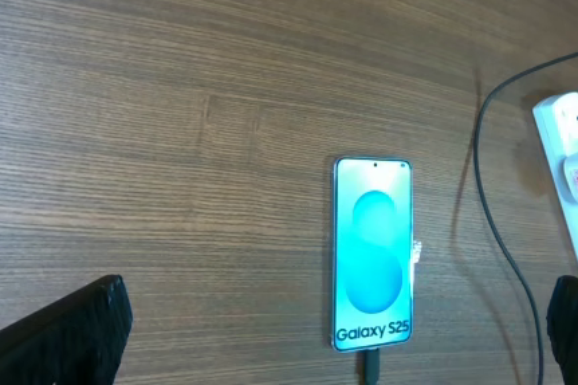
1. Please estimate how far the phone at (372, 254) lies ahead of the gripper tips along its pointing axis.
The approach depth from the fingertips to the phone at (372, 254) is about 0.199 m.
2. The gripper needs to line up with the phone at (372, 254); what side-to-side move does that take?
The side-to-side move that centers the gripper on the phone at (372, 254) is 0.022 m right.
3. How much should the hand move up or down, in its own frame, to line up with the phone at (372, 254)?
The up/down move of the end effector in its own frame that lines it up with the phone at (372, 254) is 0.155 m down.
